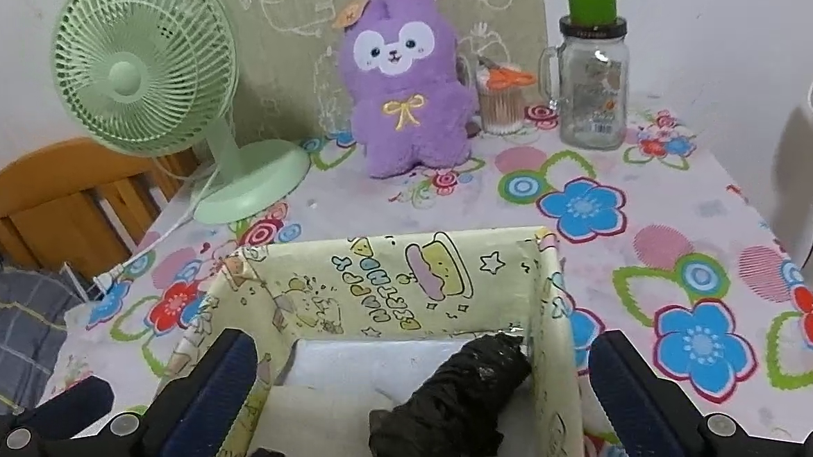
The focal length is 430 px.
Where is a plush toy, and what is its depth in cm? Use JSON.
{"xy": [405, 87], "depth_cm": 43.4}
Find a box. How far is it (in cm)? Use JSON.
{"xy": [554, 296], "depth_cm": 18.2}
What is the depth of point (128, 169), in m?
0.602
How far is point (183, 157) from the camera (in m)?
0.603
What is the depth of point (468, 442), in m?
0.198
